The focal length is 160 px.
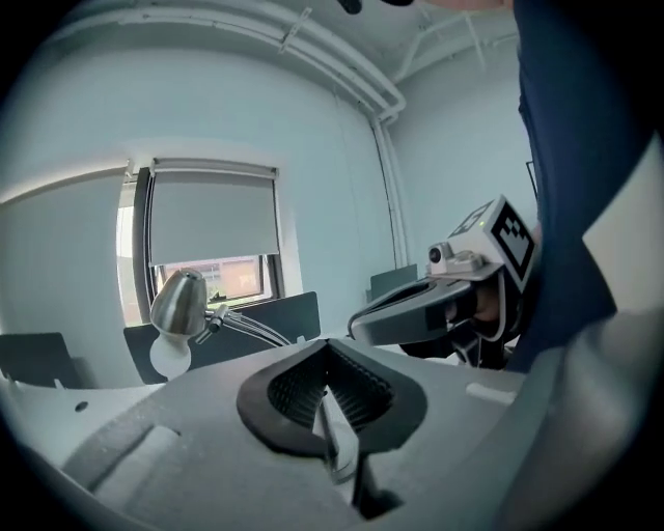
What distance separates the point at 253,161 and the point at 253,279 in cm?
82.5

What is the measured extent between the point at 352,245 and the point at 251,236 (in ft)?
2.149

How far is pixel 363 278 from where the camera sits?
1150 mm

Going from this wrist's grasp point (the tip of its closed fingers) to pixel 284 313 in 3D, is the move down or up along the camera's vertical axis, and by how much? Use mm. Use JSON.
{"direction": "down", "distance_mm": 163}

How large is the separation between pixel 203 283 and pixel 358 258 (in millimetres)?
1049

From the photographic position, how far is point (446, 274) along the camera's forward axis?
13.3cm

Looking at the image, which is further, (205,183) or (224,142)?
(205,183)

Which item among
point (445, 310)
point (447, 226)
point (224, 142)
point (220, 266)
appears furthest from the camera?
point (447, 226)

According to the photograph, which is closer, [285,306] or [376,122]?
[285,306]

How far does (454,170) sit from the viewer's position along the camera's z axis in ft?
3.826

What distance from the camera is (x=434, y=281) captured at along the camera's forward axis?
137mm

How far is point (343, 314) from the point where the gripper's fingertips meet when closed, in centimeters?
92.1

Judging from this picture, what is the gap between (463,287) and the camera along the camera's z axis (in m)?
0.092

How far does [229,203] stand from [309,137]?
0.694 meters

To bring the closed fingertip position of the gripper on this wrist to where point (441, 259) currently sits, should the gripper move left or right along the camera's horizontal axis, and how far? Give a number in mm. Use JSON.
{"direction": "right", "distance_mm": 106}

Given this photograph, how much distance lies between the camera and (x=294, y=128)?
0.824m

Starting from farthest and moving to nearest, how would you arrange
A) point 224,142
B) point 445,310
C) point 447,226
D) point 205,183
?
point 447,226
point 205,183
point 224,142
point 445,310

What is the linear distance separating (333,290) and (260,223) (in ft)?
1.965

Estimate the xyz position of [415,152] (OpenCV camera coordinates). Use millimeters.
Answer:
(945, -1236, 1403)

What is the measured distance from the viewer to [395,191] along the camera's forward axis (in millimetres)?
1472

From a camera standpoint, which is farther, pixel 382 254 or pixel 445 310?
pixel 382 254

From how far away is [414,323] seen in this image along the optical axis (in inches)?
3.83

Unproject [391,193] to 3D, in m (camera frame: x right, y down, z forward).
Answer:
(0.624, -0.721, 1.462)

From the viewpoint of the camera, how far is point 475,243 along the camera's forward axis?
0.343ft

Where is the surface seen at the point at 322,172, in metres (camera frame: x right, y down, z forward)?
(-0.055, -0.607, 0.954)

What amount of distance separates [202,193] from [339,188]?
85.9 cm

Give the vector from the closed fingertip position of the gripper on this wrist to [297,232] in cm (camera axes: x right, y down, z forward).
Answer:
(-18.3, -21.7, 69.5)
